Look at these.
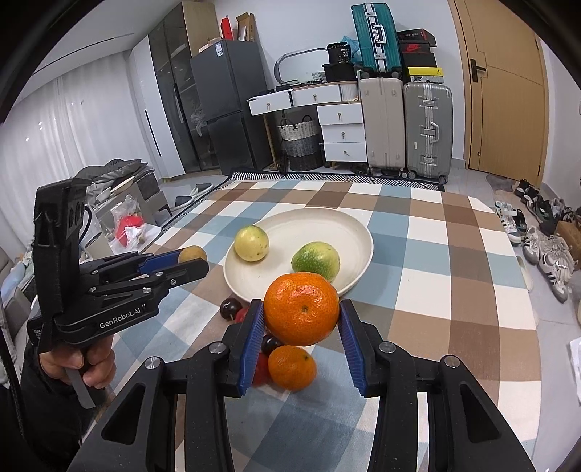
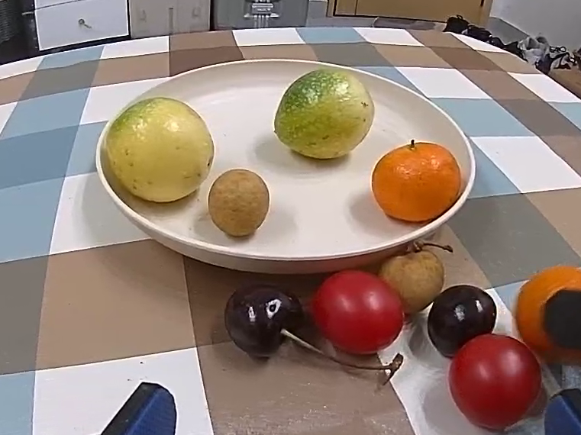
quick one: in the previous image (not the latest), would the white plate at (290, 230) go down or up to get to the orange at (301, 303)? Down
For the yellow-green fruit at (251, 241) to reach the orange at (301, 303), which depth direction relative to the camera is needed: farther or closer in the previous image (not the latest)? Closer
